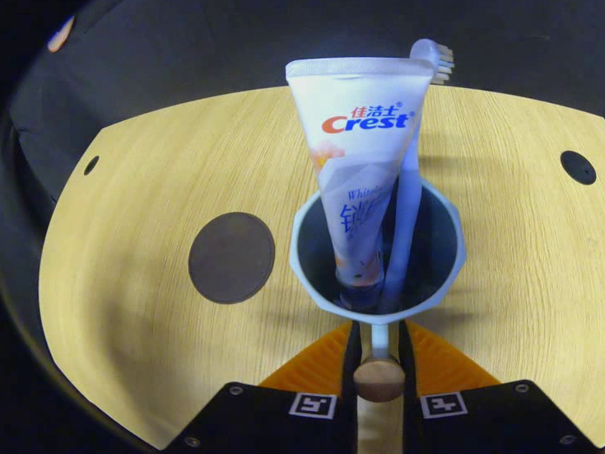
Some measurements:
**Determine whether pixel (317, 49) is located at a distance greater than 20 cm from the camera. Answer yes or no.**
Yes

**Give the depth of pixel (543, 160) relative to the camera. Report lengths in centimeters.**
About 18.0 cm

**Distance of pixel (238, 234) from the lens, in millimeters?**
About 237 mm

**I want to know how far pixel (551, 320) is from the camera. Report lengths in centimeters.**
About 12.4 cm

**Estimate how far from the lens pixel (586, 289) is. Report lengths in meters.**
About 0.118 m

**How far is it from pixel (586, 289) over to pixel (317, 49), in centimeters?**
About 39.7 cm

